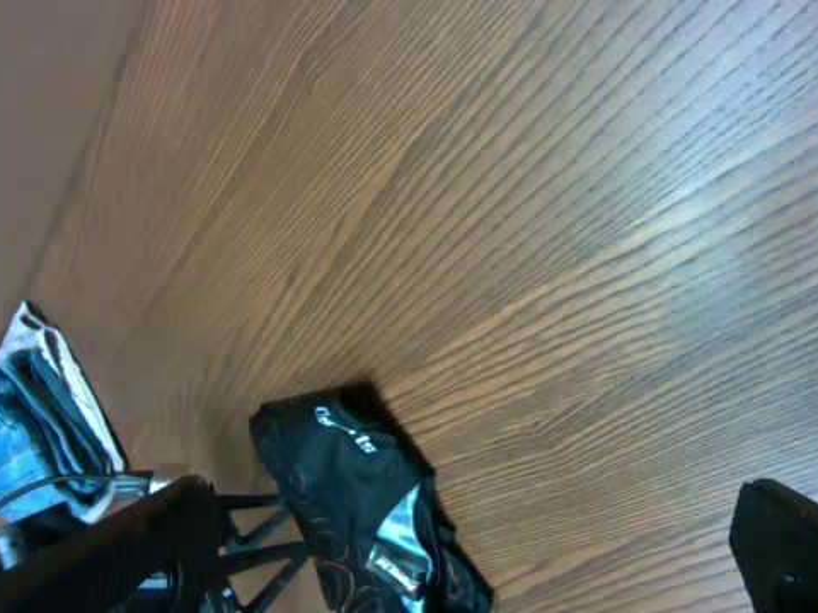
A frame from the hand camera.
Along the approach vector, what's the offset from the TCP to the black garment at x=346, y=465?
Something like 0.262 m.
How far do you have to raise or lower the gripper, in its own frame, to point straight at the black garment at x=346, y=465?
Move the gripper 0.218 m down.
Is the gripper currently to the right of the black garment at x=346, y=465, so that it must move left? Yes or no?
yes
